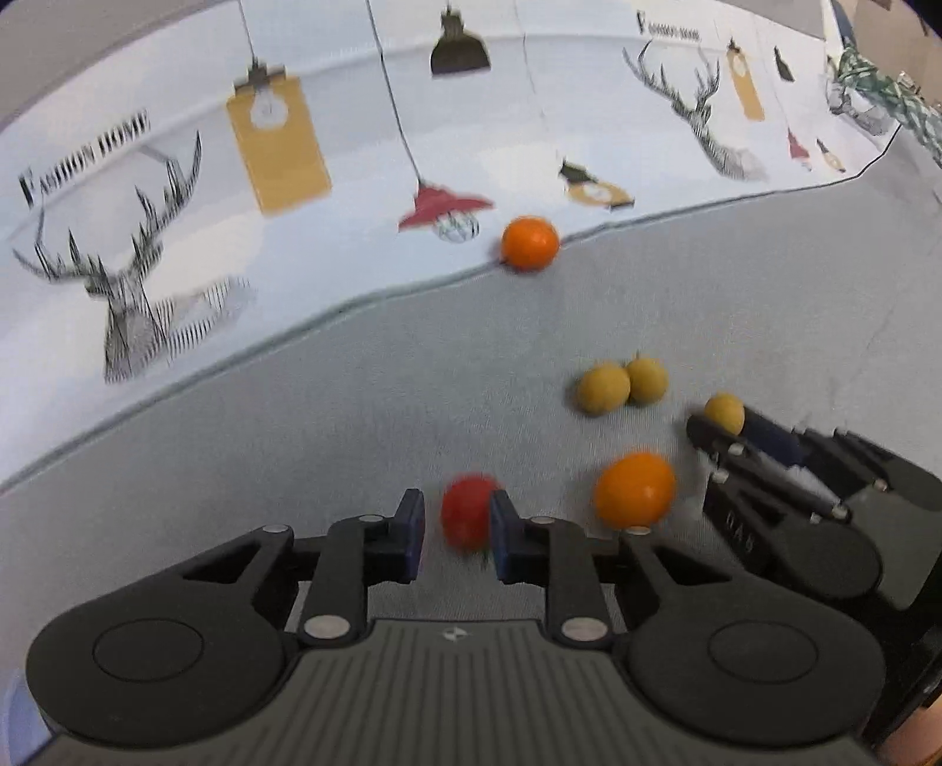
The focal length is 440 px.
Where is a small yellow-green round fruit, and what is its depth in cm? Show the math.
Location: (603, 389)
Endpoints: (595, 366), (610, 411)
Apparent size = √((610 - 595)² + (411 - 366)²) = 47 px
Physical size ≈ 2.4 cm
Depth = focal length × physical size / apparent size = 440 × 2.4 / 47 = 22.5 cm
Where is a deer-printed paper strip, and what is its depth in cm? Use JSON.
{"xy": [145, 330], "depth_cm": 24.3}
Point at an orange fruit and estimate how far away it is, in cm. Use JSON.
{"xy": [636, 488], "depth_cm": 16.9}
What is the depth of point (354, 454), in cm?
20.5
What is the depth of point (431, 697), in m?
0.046
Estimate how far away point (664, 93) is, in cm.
37.2
